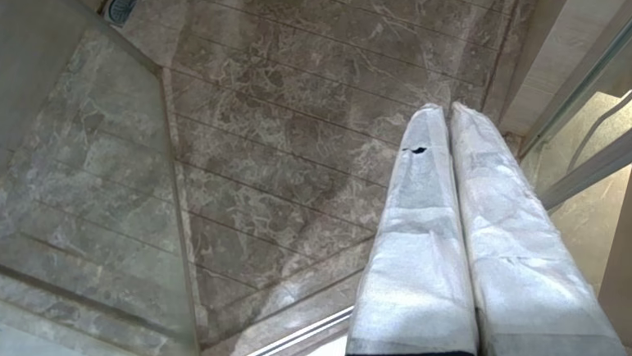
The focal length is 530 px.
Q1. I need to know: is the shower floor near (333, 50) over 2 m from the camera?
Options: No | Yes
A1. No

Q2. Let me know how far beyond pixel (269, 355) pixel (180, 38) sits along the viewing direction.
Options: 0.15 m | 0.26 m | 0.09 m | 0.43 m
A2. 0.15 m

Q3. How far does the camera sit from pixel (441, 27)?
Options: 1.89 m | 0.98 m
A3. 0.98 m

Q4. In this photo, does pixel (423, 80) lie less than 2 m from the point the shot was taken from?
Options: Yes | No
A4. Yes

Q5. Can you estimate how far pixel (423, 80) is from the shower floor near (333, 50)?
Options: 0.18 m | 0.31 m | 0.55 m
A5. 0.18 m

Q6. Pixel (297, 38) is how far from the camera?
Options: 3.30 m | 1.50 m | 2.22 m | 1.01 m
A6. 1.01 m

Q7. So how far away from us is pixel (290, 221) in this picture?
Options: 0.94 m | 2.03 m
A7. 0.94 m

